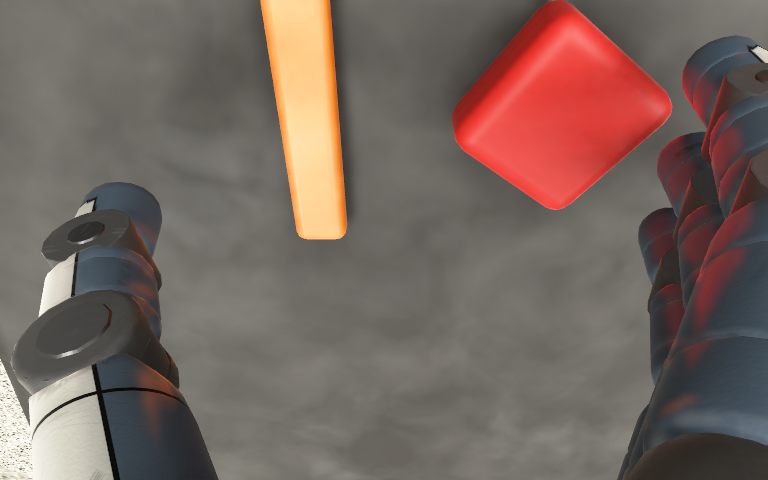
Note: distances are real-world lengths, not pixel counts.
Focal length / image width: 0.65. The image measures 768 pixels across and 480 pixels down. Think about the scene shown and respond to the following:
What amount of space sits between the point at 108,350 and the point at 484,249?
0.137 metres

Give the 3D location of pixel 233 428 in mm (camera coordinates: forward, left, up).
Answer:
(275, 82, -103)

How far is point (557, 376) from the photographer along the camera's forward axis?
240mm

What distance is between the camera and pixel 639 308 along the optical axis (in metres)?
0.210

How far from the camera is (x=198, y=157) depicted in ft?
0.554

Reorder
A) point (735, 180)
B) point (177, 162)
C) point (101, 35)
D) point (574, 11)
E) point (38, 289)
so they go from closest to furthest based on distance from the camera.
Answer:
point (735, 180), point (574, 11), point (101, 35), point (177, 162), point (38, 289)

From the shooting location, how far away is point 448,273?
0.655 feet

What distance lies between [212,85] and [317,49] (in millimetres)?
38

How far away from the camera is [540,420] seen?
0.868 ft

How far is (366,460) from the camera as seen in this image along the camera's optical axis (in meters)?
0.295

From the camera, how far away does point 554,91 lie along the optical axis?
129 millimetres

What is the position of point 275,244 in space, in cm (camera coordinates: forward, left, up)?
(19.2, 4.1, -0.2)

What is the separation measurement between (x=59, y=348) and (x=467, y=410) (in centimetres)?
21.2

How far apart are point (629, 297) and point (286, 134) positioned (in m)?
0.151

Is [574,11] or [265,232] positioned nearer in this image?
[574,11]

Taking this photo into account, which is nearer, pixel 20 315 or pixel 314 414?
pixel 20 315

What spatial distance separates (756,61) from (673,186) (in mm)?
30

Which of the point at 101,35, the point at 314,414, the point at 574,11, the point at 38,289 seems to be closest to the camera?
the point at 574,11

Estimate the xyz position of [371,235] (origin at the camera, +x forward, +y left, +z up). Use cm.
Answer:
(18.8, 0.5, 0.2)

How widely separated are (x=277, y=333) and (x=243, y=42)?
0.127m

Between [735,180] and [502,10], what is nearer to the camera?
[735,180]

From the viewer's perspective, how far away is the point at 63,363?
8.3 centimetres

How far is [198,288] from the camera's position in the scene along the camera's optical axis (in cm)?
20.8
